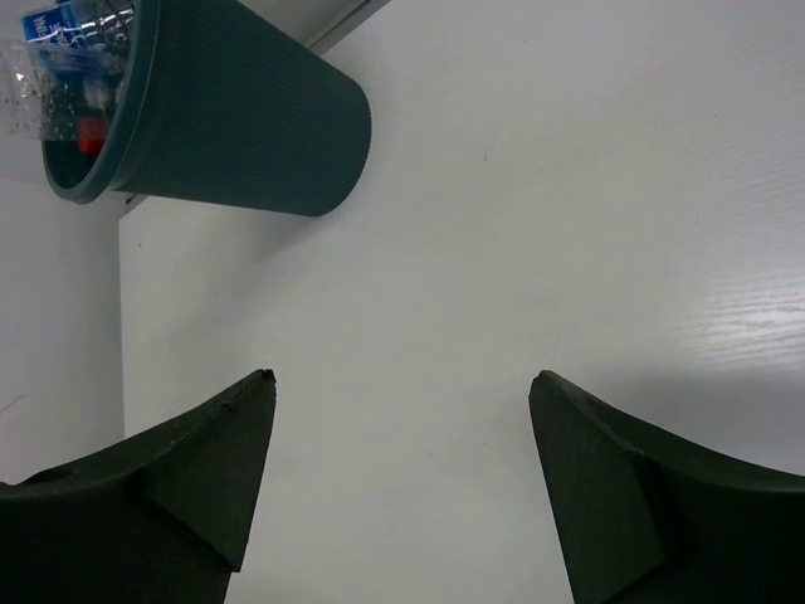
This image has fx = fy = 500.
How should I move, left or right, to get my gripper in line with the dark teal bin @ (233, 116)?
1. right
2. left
2
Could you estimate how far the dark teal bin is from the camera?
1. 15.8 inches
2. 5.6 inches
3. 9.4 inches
1
